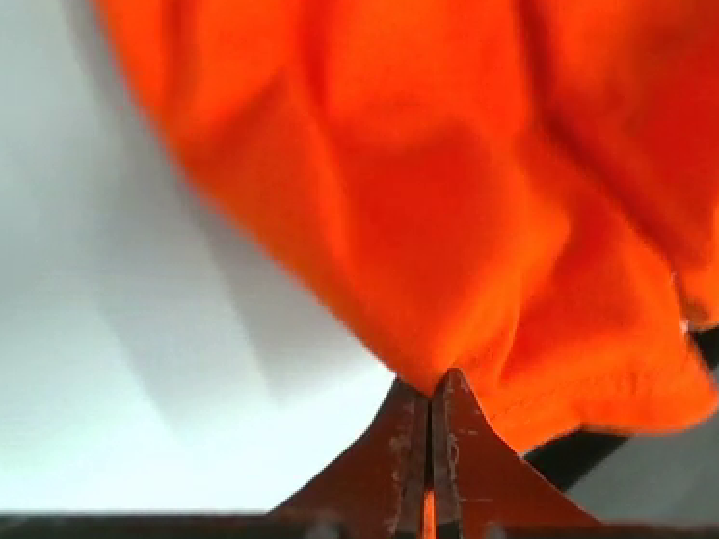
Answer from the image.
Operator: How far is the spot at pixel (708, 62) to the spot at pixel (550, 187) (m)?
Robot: 0.063 m
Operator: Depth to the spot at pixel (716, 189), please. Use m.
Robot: 0.192 m
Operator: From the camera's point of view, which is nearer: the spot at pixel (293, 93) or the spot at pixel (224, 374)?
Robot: The spot at pixel (293, 93)
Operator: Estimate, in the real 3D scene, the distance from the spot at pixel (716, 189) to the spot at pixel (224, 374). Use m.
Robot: 0.141 m
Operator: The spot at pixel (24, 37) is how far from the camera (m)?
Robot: 0.157 m
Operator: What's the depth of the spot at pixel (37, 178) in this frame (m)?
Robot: 0.167 m
